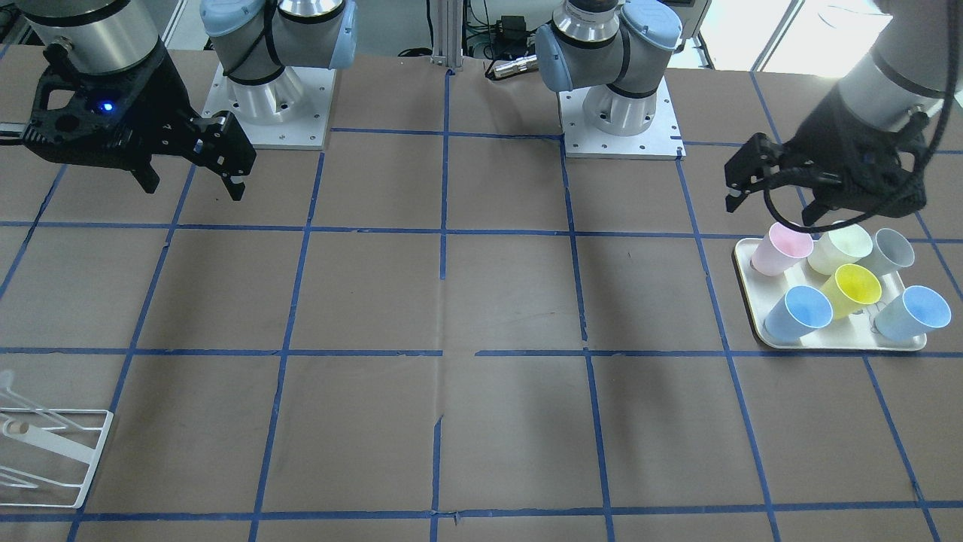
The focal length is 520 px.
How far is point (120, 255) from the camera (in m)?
0.91
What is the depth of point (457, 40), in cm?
113.9
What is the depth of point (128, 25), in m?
0.39
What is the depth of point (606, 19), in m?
0.86
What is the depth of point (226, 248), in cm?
93.3
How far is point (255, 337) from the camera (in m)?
0.85
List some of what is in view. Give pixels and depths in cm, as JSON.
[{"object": "yellow plastic cup", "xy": [855, 287], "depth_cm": 89.4}, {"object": "black power adapter", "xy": [513, 25], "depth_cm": 225.9}, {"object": "aluminium frame post", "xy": [448, 51], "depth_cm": 116.0}, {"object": "white wire cup rack", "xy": [19, 430], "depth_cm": 59.9}]
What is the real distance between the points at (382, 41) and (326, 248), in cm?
164.6
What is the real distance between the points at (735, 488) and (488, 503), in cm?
36.2
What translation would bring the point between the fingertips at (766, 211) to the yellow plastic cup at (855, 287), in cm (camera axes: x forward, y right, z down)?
29.2, 30.9, 9.4
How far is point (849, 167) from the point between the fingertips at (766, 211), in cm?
13.3
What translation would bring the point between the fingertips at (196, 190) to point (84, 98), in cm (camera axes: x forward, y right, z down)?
-17.0, 1.0, -4.0
